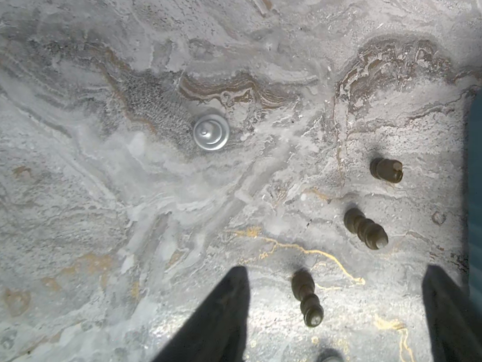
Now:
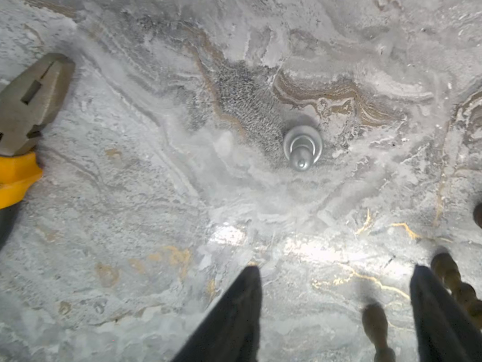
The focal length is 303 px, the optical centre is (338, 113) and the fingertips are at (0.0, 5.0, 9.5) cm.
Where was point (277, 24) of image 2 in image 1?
[177, 36]
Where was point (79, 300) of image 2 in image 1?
out of view
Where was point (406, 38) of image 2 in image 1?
[288, 36]
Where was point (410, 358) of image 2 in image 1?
[342, 316]
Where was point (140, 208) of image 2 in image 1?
[53, 221]
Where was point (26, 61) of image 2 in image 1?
out of view
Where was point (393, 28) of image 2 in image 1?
[276, 30]
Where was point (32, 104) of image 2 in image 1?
out of view
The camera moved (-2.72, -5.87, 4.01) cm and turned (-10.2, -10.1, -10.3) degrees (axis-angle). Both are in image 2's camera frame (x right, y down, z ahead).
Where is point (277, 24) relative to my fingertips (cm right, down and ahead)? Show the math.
In image 1: (177, 36)
Lens distortion: small
Corrected for the turn = (177, 36) rotated by (10.2, 10.1, 10.3) degrees = (252, -40)
Disparity in y = -40 - 24 = -64 px
Pixels from centre = -40 - 113 = -153 px
Depth = (focal length * move down - pixels from centre * move ahead) / disparity = (303 * (-5.87) - (-153) * 4.01) / (-64) = (-1778.61 - (-613.53)) / (-64) = -1165.08 / (-64) = 18.2 cm
Right of the camera: about -3.7 cm
Down from the camera: about -5.0 cm
From the fingertips = (right, down, depth) - fingertips = (-3.7, -5.0, 18.2) - (0.0, 5.0, 9.5) = (-3.7, -10.0, 8.7) cm
Between the fingers? no
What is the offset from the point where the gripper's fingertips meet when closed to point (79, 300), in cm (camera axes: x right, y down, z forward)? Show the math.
In image 1: out of view, so can't triangulate
Depth by eye: about 19.2 cm
Right of the camera: about -16.5 cm
Down from the camera: about 11.2 cm
From the fingertips = (right, down, depth) - fingertips = (-16.5, 11.2, 19.2) - (0.0, 5.0, 9.5) = (-16.5, 6.2, 9.7) cm
Between the fingers? no
